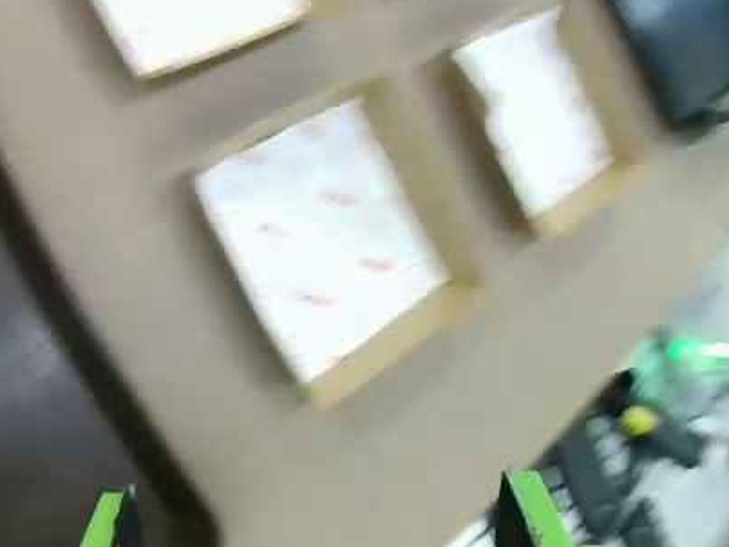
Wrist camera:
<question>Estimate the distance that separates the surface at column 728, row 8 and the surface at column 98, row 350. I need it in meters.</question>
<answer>0.730 meters.</answer>
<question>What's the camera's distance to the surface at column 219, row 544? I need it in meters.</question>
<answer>0.301 meters.</answer>
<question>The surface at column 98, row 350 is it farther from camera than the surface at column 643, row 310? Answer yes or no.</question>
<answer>No.</answer>
